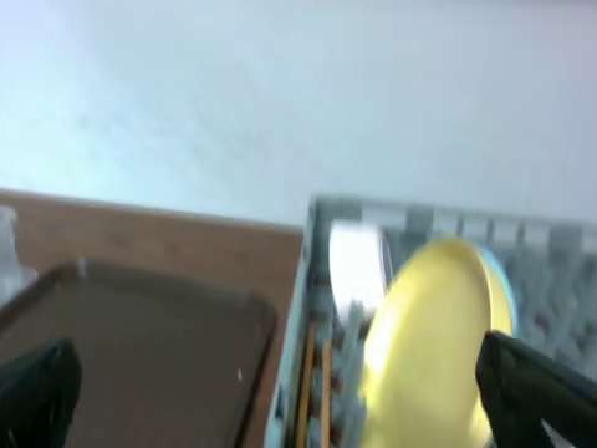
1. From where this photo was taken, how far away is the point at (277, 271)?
approx. 0.558 meters
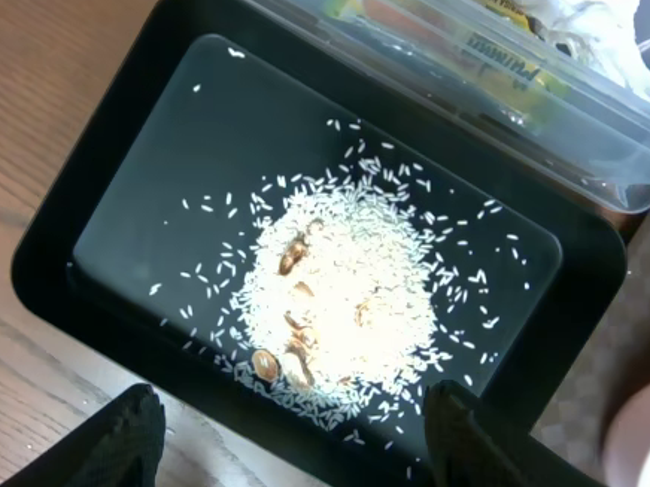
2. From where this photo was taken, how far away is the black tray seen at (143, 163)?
approx. 0.268 meters
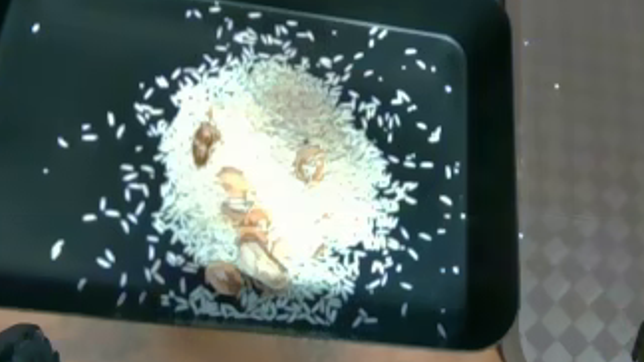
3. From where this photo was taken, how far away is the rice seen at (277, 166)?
approx. 0.322 meters
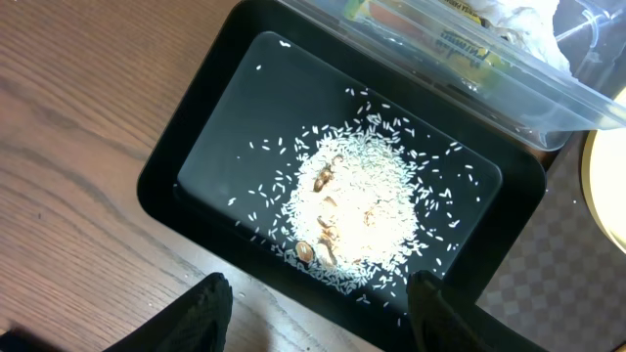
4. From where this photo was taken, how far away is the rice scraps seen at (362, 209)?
approx. 0.273 meters
